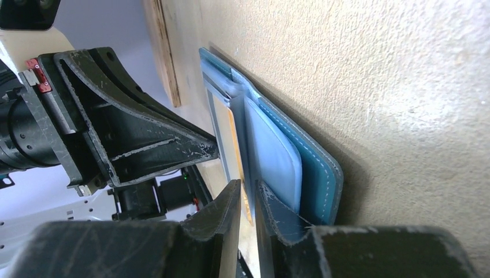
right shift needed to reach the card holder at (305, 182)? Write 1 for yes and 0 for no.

1

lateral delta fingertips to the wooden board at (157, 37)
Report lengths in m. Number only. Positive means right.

-0.147

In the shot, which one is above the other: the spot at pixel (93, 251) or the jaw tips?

the jaw tips

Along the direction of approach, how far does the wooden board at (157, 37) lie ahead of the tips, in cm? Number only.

31.8

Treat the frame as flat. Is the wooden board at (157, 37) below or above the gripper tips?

above

